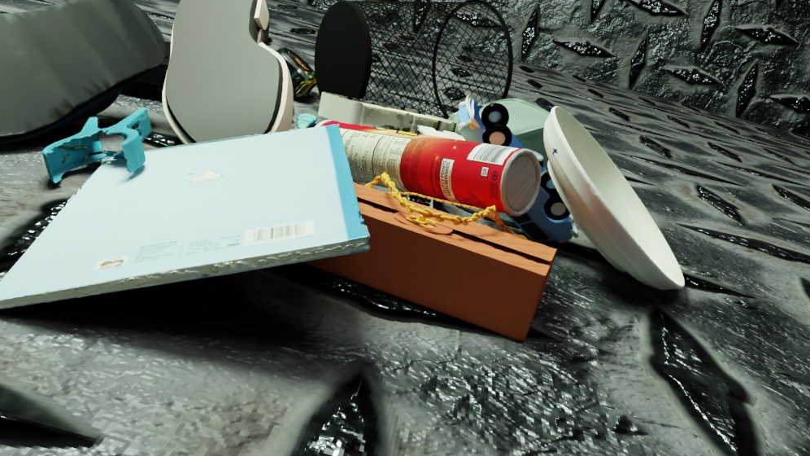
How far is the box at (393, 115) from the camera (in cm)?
83.3
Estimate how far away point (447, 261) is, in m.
0.485
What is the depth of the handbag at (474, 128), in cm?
88.2
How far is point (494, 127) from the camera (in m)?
0.614
